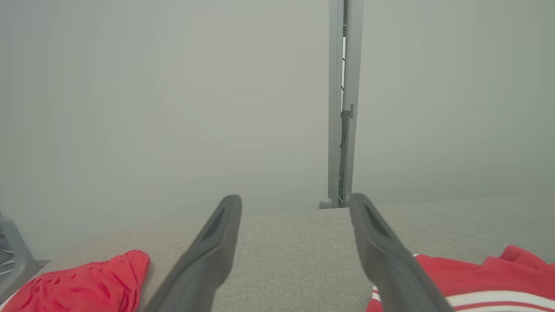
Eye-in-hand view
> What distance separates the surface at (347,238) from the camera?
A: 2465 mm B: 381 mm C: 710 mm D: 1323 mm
B
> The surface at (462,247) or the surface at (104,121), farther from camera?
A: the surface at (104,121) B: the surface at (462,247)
A
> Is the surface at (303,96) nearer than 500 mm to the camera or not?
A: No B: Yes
A
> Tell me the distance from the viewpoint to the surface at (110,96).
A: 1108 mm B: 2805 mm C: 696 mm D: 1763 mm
C
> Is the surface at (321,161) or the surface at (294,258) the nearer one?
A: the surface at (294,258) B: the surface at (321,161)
A
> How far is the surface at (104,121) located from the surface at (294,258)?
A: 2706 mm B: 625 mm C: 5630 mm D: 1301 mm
B
